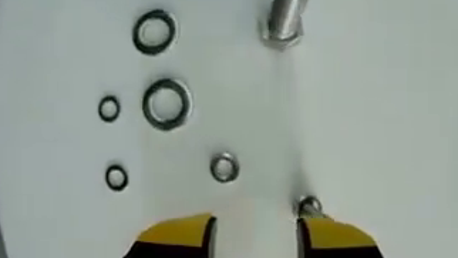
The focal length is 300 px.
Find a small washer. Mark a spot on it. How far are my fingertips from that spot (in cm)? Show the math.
Where the fingertips would meet: pixel (251, 226), depth ~ 12.5 cm
Small washer: pixel (157, 16), depth ~ 21.5 cm
Forward = object depth - fingertip depth = 21.5 - 12.5 = 9.0 cm
Right of the fingertips ~ -6.8 cm
Down from the fingertips ~ -11.5 cm
Straight-line distance = sqrt(forward**2 + right**2 + down**2) = sqrt(9.0**2 + (-6.8)**2 + (-11.5)**2) = 16.1 cm
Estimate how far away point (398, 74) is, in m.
0.207
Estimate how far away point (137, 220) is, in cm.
18.4
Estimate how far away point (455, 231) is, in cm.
18.0
